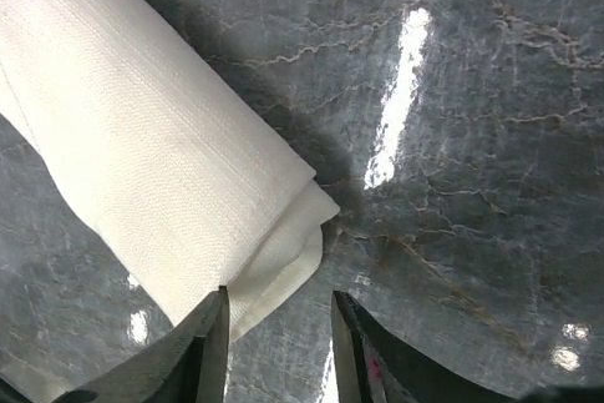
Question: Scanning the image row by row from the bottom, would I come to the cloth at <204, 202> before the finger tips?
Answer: no

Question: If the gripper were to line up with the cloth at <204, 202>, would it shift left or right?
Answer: left

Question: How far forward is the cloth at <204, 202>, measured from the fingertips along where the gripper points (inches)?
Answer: 0.9 inches

